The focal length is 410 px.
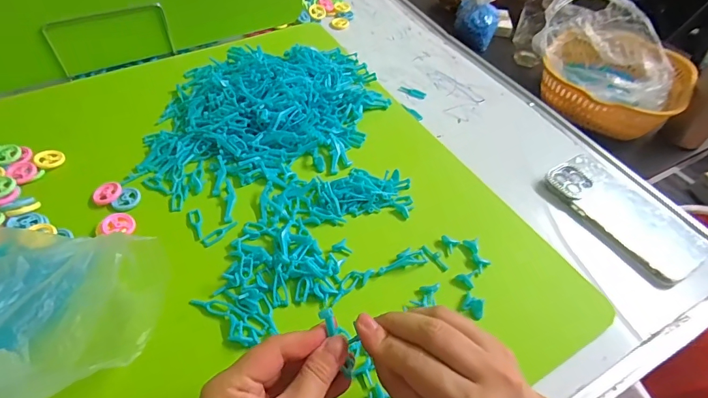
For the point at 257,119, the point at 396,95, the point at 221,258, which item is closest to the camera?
the point at 221,258

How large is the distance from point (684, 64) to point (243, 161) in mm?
706

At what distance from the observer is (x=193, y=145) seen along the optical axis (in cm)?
46.5

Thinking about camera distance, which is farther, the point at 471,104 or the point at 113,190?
the point at 471,104

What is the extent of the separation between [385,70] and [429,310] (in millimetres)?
438

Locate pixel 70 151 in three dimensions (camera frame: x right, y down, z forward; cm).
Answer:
(-32.7, -5.4, 45.9)

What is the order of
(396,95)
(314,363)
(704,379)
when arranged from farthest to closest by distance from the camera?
(704,379) > (396,95) > (314,363)

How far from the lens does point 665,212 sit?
45.8 centimetres

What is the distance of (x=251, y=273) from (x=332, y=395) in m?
0.152

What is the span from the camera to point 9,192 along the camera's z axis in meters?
0.405

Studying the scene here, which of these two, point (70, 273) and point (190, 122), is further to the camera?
point (190, 122)

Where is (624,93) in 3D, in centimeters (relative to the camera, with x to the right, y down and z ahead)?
(40.9, -16.0, 63.3)

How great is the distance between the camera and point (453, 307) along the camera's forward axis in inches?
14.86

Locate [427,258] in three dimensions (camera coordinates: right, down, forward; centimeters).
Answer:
(7.2, 5.9, 41.0)

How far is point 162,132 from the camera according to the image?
0.479 meters

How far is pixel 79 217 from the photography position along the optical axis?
1.344 ft

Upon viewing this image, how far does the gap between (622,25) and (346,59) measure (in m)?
0.499

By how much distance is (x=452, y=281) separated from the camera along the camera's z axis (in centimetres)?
39.5

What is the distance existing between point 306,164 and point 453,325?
27.9 cm

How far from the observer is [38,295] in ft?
1.019

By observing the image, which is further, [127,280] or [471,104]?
[471,104]

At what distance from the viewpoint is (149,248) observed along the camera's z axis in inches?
13.61

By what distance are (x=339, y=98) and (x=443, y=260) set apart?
24.9 centimetres
